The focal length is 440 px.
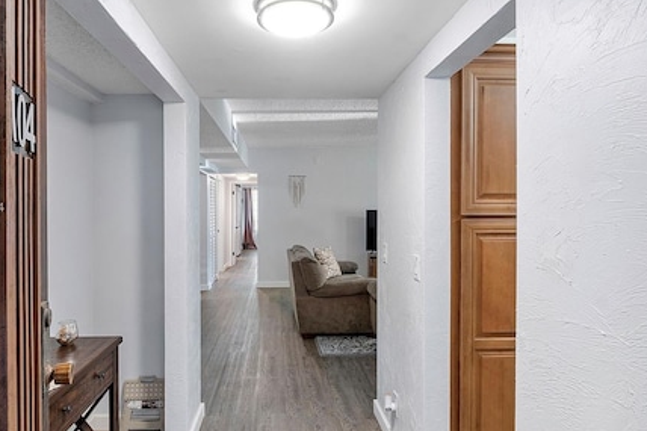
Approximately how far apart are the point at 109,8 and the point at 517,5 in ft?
4.14

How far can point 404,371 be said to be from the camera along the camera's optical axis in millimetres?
2504

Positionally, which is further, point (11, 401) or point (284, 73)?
point (284, 73)

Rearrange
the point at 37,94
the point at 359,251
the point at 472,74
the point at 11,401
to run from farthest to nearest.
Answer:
the point at 359,251
the point at 472,74
the point at 37,94
the point at 11,401

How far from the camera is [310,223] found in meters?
7.75

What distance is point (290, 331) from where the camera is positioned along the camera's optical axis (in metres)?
5.22

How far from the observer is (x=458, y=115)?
234cm

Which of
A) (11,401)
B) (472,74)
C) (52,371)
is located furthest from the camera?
(472,74)

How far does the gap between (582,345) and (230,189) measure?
1083 centimetres

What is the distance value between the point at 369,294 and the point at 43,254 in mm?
4199

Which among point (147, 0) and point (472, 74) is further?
point (472, 74)

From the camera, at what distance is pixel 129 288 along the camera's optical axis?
296 cm

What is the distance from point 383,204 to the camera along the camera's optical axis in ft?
10.0

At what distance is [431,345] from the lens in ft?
7.07

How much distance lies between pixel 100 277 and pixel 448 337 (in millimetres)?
2301

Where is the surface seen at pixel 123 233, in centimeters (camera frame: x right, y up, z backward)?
(-140, -13, -295)

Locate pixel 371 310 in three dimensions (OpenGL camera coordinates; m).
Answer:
(0.53, -1.08, -5.03)

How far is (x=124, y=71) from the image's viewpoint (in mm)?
2463

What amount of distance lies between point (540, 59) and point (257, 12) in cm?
101

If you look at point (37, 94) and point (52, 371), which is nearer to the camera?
point (37, 94)

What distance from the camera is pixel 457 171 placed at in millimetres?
2363

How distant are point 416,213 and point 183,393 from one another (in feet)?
5.68

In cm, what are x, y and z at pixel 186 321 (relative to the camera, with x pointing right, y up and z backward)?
(-84, -65, -262)
